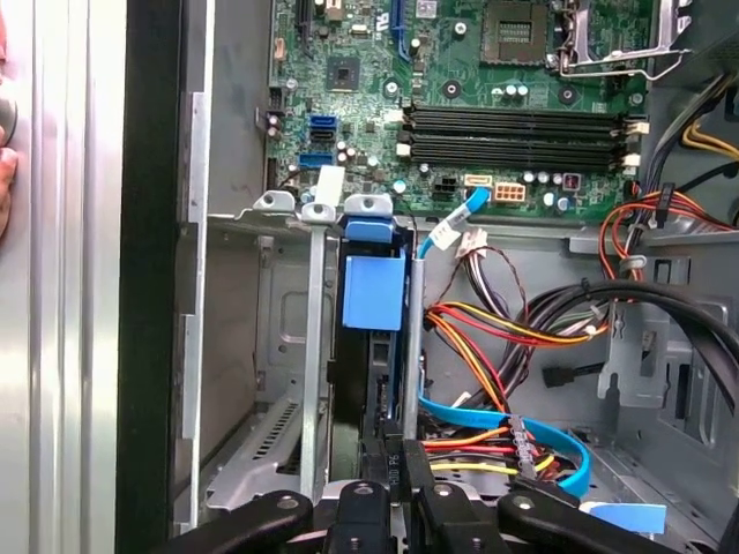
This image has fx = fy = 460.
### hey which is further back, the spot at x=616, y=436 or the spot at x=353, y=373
The spot at x=616, y=436.

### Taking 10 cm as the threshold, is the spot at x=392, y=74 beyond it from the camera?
Yes.

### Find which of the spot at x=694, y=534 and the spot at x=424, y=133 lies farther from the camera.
The spot at x=424, y=133.

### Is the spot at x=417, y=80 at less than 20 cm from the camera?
No.

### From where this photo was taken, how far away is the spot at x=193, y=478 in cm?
16.4 cm.

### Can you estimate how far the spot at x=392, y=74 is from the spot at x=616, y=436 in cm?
29.0 cm.

